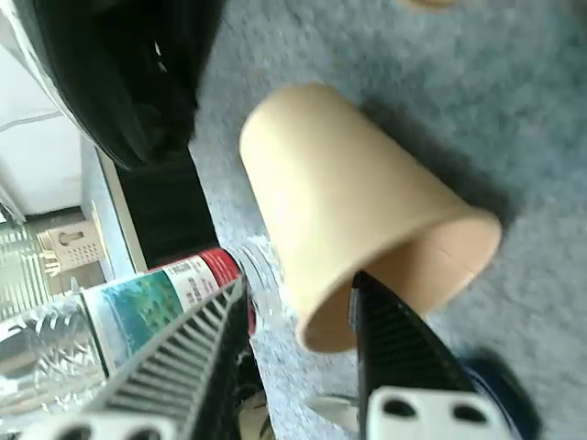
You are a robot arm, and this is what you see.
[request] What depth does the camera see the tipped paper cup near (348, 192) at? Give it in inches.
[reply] approximately 5.2 inches
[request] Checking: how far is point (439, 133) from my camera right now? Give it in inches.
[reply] approximately 6.3 inches
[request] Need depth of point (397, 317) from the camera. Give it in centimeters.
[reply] approximately 10.3 centimeters
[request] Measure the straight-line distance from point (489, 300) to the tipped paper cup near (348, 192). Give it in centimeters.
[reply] approximately 7.6 centimeters
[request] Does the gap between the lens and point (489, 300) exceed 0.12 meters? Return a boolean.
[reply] true
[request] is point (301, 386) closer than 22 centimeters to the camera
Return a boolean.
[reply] false
